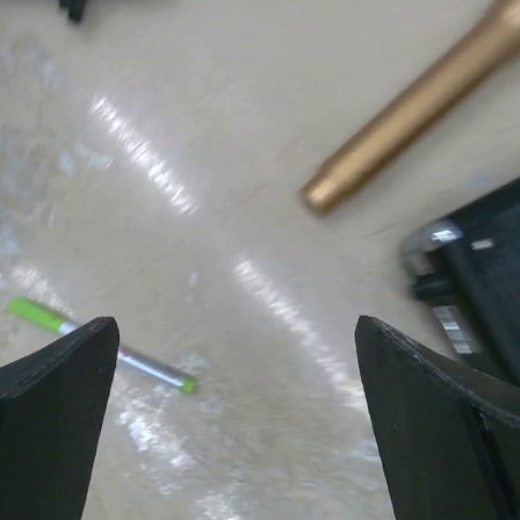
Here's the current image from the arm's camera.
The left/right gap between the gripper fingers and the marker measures 153mm to the left.
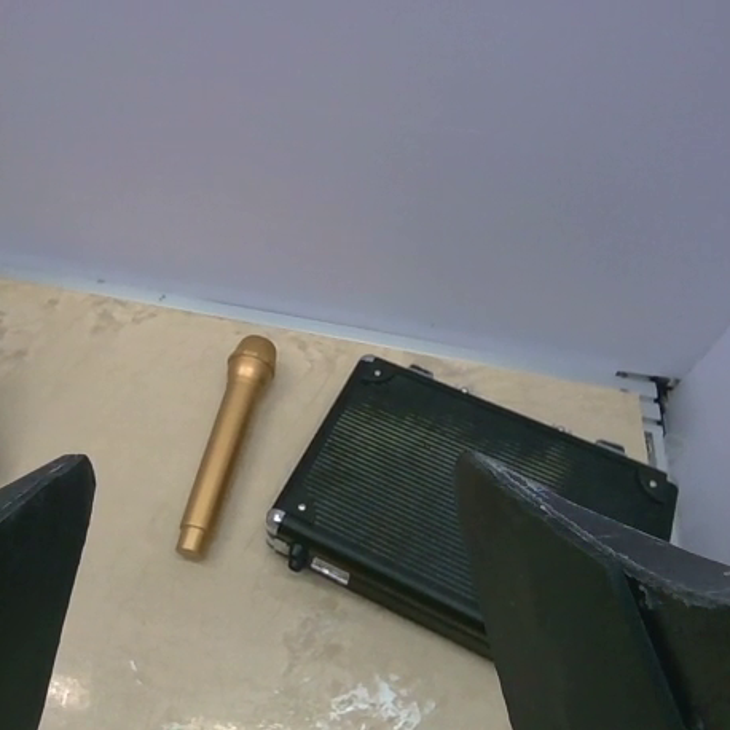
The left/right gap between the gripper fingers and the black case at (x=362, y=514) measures 70mm to the right.
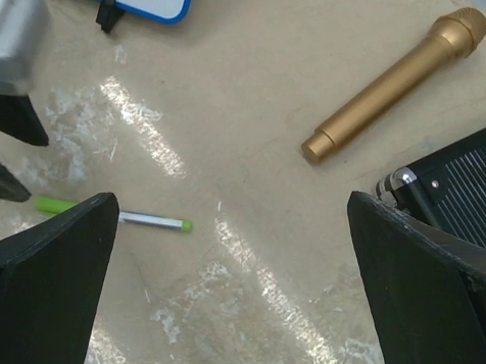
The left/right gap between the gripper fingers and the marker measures 169mm to the left.
